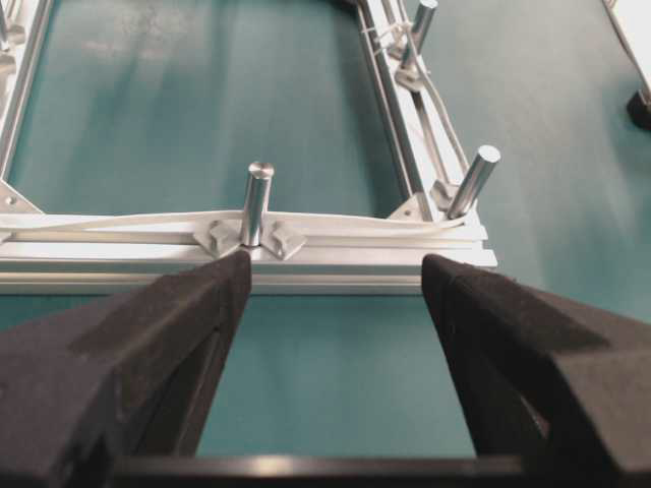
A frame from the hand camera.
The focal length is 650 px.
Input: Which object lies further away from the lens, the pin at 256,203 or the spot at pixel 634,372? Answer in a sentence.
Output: Given the pin at 256,203 and the spot at pixel 634,372, the farther one from the lens is the pin at 256,203.
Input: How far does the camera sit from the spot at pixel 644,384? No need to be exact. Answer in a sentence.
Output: Relative to the camera, the spot at pixel 644,384 sits at a depth of 3 in.
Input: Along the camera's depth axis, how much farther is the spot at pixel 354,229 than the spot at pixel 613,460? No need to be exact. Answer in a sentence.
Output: The range offset of the spot at pixel 354,229 beyond the spot at pixel 613,460 is 11 in.
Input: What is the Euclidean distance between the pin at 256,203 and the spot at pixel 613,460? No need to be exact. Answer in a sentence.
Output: distance from the pin at 256,203 to the spot at pixel 613,460 is roughly 10 in
